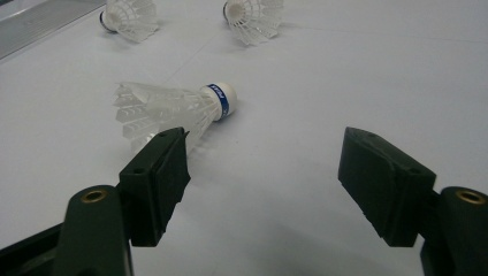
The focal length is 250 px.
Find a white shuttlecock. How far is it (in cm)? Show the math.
Pixel: (253, 15)
Opposite edges: (228, 22), (280, 22)
Span in the image = 280 - 228 = 52 px
True span: about 5.9 cm
Distance from the camera = focal length * true span / span in the image = 250 * 5.9 / 52 = 28.4 cm
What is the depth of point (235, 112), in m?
0.193
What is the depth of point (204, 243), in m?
0.128
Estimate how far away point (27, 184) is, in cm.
17.0
